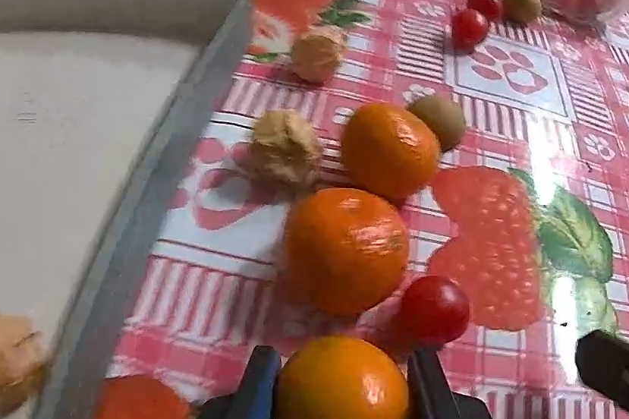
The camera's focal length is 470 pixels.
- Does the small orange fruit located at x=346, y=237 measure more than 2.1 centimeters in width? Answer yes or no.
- yes
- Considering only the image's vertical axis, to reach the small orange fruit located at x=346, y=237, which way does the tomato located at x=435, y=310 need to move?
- up
